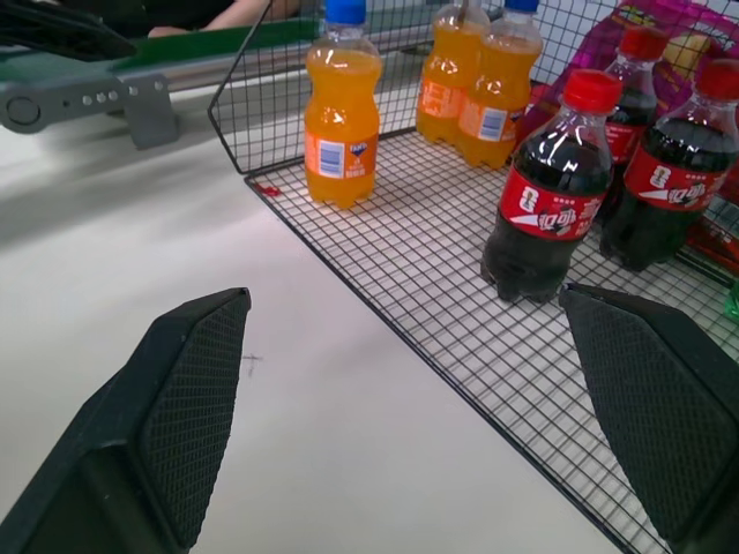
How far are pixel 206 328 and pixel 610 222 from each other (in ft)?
1.21

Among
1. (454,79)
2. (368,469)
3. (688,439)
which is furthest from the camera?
(454,79)

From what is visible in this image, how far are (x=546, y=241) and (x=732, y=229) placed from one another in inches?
8.49

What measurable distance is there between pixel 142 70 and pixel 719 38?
511mm

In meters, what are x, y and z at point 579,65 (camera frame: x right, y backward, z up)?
(0.217, -0.455, 0.213)

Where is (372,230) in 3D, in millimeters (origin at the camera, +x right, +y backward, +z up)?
(7, -382, 38)

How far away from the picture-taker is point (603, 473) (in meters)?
0.24

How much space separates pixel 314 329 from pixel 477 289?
12.6 centimetres

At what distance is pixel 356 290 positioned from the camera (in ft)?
1.08

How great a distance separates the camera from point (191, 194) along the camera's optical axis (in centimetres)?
39.8

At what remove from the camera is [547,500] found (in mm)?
228

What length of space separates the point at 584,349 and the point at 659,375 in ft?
0.07

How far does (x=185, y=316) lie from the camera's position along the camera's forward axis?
77 millimetres

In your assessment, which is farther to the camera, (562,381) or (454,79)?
(454,79)

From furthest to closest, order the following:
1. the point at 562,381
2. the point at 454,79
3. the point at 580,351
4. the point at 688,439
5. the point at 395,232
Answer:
the point at 454,79, the point at 395,232, the point at 562,381, the point at 580,351, the point at 688,439

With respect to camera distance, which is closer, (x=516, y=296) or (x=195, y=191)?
(x=516, y=296)

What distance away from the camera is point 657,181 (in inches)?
12.43

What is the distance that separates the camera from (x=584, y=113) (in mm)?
253

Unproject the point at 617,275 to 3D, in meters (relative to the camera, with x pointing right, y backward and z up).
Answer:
(0.204, -0.365, 0.000)

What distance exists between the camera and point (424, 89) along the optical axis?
47.0cm

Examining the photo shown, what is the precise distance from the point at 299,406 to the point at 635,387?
0.21 meters

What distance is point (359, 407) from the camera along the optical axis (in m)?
0.26

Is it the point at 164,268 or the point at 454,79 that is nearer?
the point at 164,268
